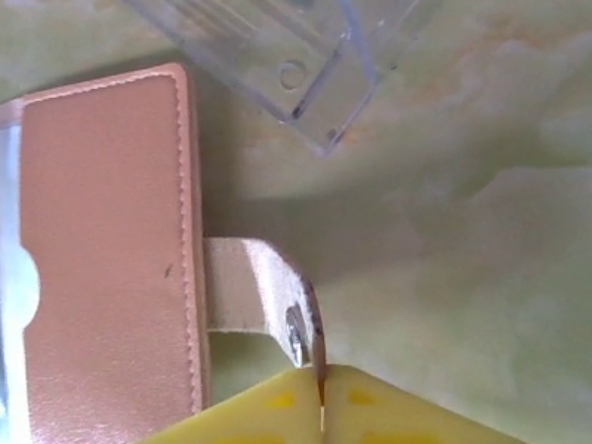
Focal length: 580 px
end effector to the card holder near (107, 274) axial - 5 cm
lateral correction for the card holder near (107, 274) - Left by 5 cm
